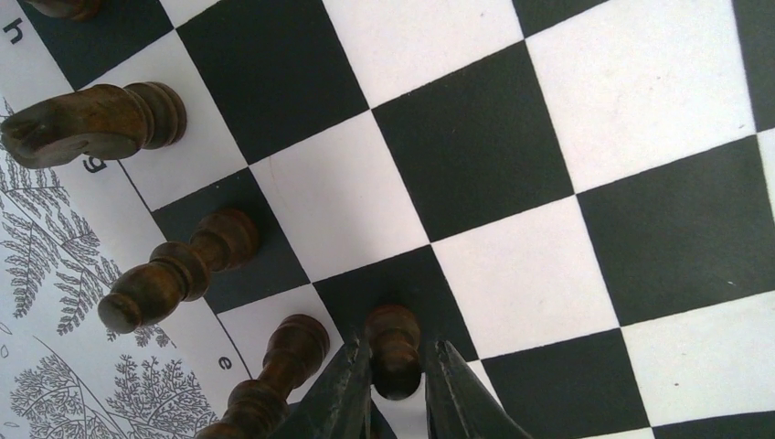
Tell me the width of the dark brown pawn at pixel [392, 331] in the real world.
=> ~1.1 cm
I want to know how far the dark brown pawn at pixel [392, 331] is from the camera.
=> ~10.0 cm
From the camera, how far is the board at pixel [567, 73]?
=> ~8.5 cm
